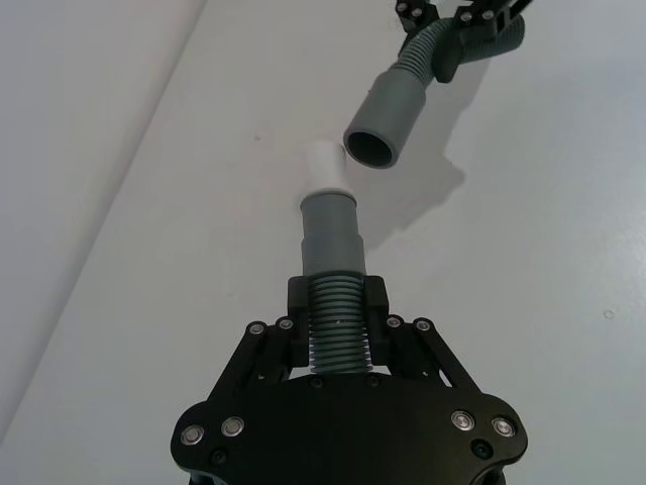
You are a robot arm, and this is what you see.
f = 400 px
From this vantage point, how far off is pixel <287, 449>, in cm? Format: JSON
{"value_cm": 9.7}
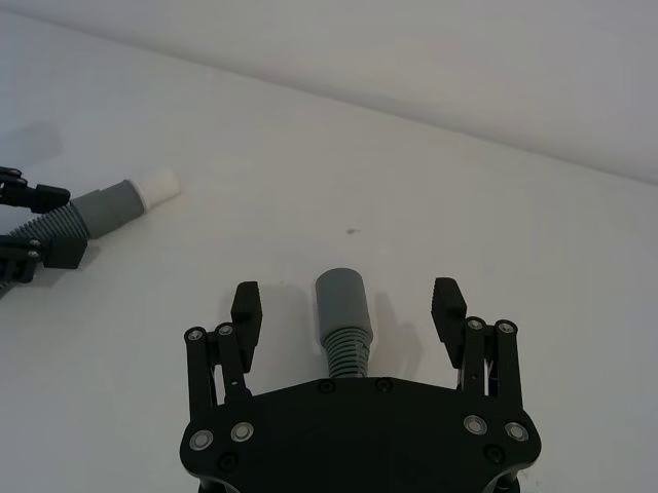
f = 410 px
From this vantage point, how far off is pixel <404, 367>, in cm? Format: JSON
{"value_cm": 23.5}
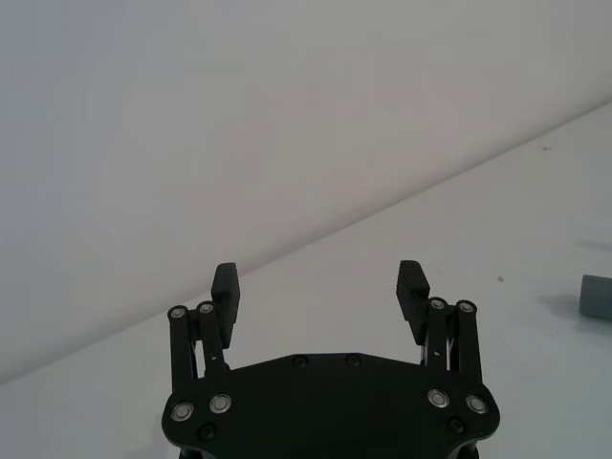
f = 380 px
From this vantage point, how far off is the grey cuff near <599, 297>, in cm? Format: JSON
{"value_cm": 27.6}
